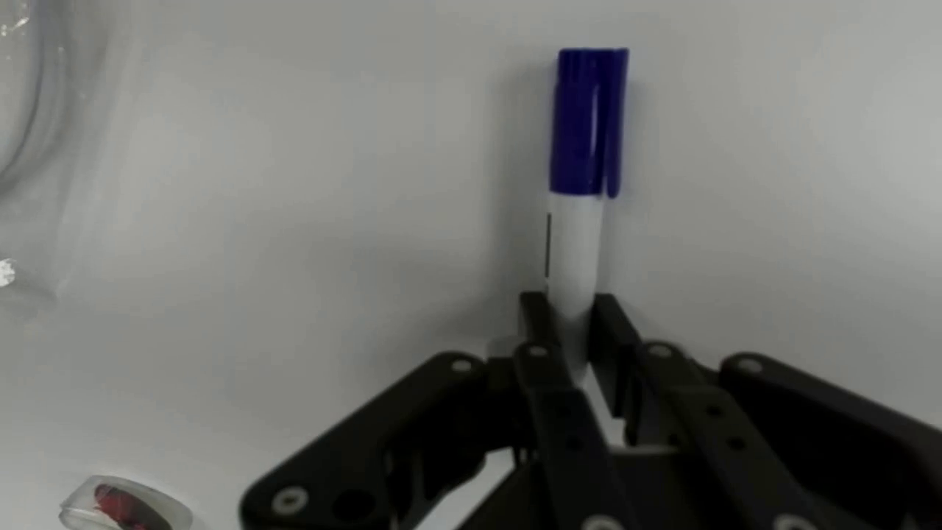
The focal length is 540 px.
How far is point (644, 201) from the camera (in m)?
0.165
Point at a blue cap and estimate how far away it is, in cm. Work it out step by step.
Position in the image: (593, 68)
Edges: (584, 194), (593, 49)
Apparent size = sqrt((593 - 584)**2 + (194 - 49)**2) = 145 px
True size ~ 3.7 cm
Distance from the camera = focal length * true size / apparent size = 540 * 3.7 / 145 = 13.8 cm
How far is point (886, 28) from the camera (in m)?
0.145
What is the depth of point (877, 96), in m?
0.151
